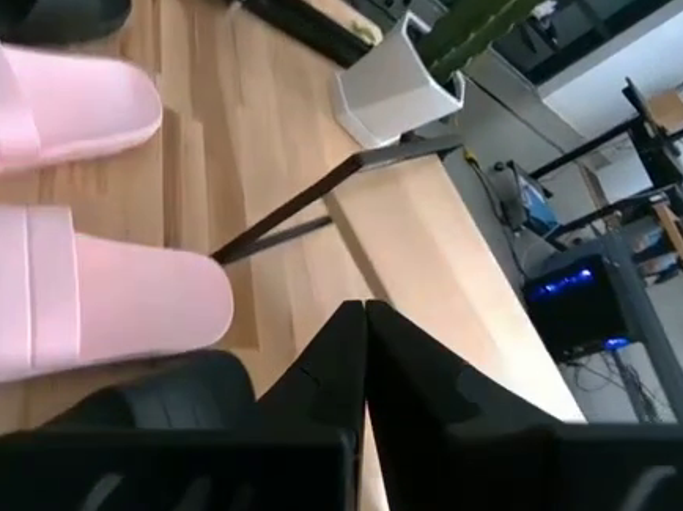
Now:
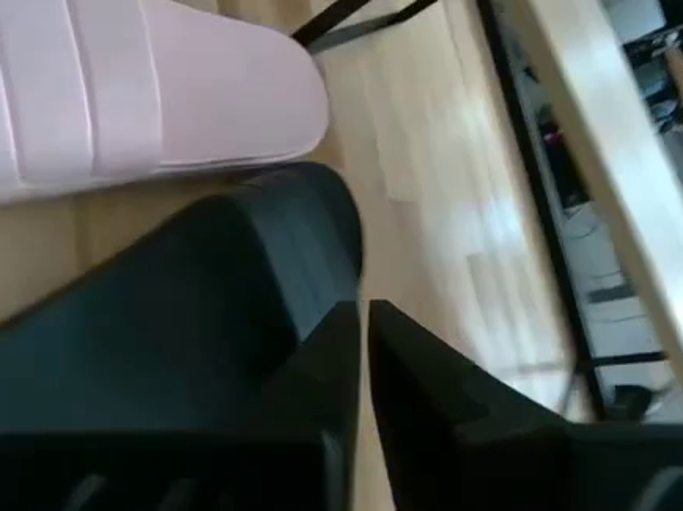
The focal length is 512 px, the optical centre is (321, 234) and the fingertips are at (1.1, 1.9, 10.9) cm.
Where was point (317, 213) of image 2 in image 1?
[198, 395]
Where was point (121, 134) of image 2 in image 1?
[51, 345]
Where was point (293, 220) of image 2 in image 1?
[173, 403]
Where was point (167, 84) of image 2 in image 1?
[93, 308]
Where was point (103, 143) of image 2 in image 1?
[37, 351]
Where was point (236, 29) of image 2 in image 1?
[164, 258]
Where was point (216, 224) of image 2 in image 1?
[104, 412]
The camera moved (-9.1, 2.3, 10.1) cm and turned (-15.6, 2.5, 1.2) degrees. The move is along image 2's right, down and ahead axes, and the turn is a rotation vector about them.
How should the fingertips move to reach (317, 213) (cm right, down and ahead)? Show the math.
In image 1: (198, 395)
Lens distortion: small
With the camera's turn undone = (198, 395) rotated by (15.6, -2.5, -1.2) degrees = (182, 254)
Shift in x = 182 - 317 = -135 px
Pixels from centre = 182 - 321 = -139 px
Depth = (focal length * move right - pixels from centre * move ahead) / shift = (512 * (-9.1) - (-139) * 10.1) / (-135) = (-4659.2 - (-1403.9)) / (-135) = -3255.3 / (-135) = 24.1 cm
Right of the camera = (x - centre x) * depth / focal length = (317 - 321) * 24.1 / 512 = -0.2 cm
Down from the camera = (y - centre y) * depth / focal length = (213 - 234) * 24.1 / 512 = -1.0 cm
Offset = (right, down, depth) - fingertips = (-0.2, -1.0, 24.1) - (1.1, 1.9, 10.9) = (-1.3, -2.9, 13.2) cm
Would closing now pinch that exact spot? no
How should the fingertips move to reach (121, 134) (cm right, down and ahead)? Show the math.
In image 1: (51, 345)
Lens distortion: small
With the camera's turn undone = (51, 345) rotated by (15.6, -2.5, -1.2) degrees = (29, 211)
Shift in x = 29 - 121 = -92 px
Pixels from centre = 29 - 321 = -292 px
Depth = (focal length * move right - pixels from centre * move ahead) / shift = (512 * (-9.1) - (-292) * 10.1) / (-92) = (-4659.2 - (-2949.2)) / (-92) = -1710 / (-92) = 18.6 cm
Right of the camera = (x - centre x) * depth / focal length = (121 - 321) * 18.6 / 512 = -7.3 cm
Down from the camera = (y - centre y) * depth / focal length = (134 - 234) * 18.6 / 512 = -3.6 cm
Offset = (right, down, depth) - fingertips = (-7.3, -3.6, 18.6) - (1.1, 1.9, 10.9) = (-8.4, -5.5, 7.7) cm
Would closing now pinch that exact spot? no
